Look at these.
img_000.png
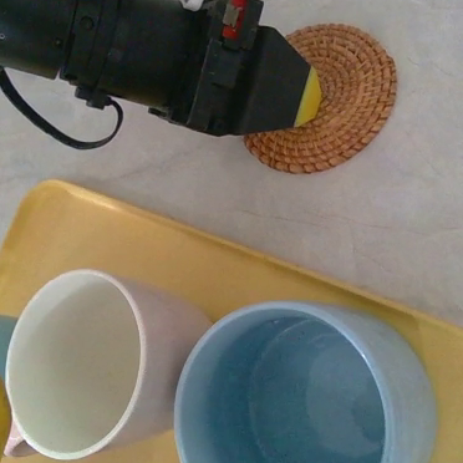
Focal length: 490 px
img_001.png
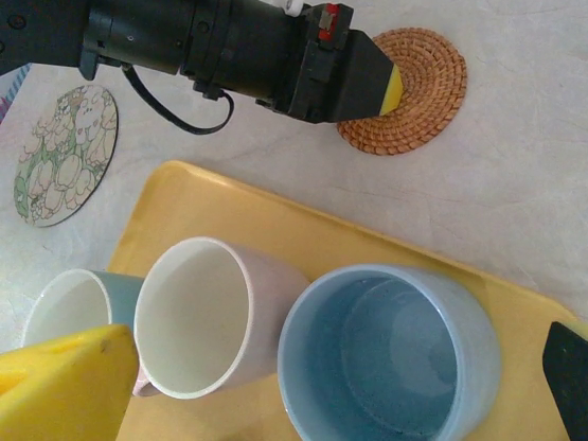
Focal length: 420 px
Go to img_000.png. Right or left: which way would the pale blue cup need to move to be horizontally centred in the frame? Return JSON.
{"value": "left"}
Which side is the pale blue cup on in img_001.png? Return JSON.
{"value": "right"}
